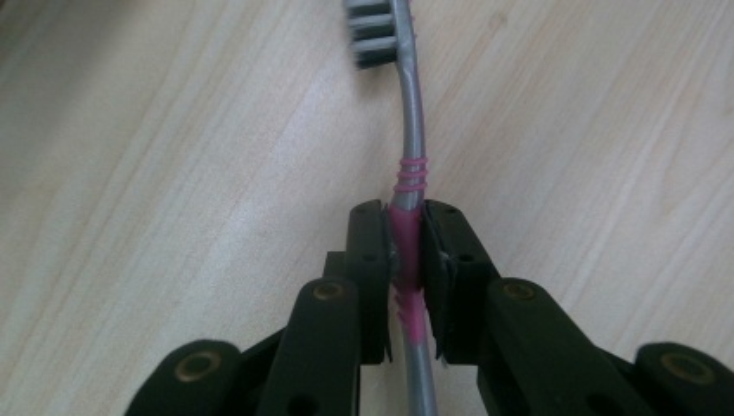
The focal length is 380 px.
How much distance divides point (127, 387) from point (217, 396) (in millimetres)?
91

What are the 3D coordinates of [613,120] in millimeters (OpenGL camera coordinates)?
(84, 30, -127)

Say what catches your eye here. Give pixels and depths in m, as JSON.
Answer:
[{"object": "toothbrush", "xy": [412, 113], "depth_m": 0.099}]

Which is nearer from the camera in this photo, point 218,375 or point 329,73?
point 218,375

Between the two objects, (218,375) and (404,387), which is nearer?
(218,375)

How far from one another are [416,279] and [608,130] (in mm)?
87

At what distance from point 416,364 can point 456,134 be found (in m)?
0.071

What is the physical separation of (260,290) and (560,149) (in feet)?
0.357

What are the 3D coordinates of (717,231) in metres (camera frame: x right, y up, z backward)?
(0.123, -0.008, -0.131)

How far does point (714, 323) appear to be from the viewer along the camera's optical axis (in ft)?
0.430

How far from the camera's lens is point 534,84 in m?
0.124

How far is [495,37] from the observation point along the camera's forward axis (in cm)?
12.3

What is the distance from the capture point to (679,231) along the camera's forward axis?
0.425 ft

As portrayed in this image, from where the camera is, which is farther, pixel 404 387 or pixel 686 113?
pixel 686 113

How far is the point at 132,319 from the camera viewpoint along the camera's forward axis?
4.57 inches

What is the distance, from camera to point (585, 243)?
12.7 centimetres

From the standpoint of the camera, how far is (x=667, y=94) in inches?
5.05

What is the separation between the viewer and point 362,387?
109mm
